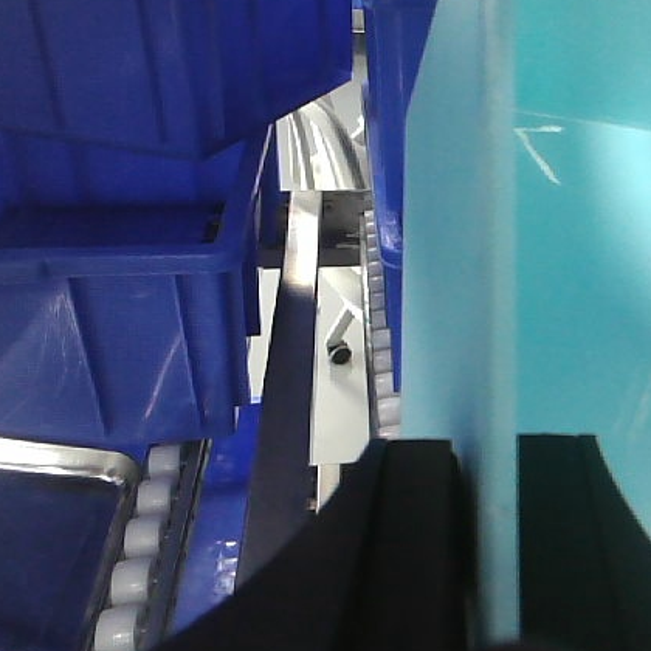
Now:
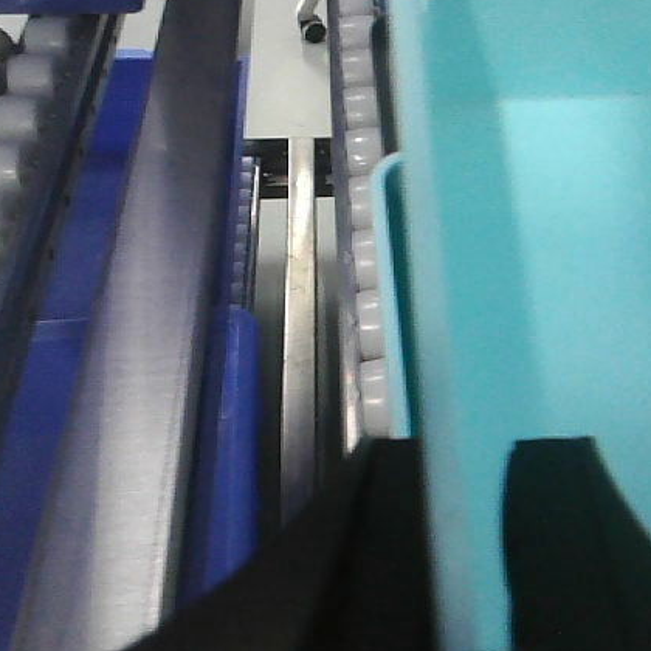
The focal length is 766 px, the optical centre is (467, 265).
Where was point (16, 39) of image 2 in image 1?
[143, 467]
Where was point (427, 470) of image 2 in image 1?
on the gripper
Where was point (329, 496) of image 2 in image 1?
on the gripper
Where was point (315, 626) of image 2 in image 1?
on the gripper
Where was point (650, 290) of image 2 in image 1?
out of view
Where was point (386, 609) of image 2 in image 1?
on the gripper
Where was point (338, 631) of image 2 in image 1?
on the gripper
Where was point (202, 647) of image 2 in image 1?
on the gripper
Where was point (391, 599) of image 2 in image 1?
on the gripper
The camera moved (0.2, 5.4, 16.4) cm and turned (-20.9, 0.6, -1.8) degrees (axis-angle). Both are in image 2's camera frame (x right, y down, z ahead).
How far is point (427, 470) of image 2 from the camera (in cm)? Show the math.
Same point in image 1: it moves with the camera, so can't triangulate
Estimated depth ≈ 10.0 cm
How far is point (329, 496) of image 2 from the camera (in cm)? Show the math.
Same point in image 1: it moves with the camera, so can't triangulate
Estimated depth ≈ 9.6 cm
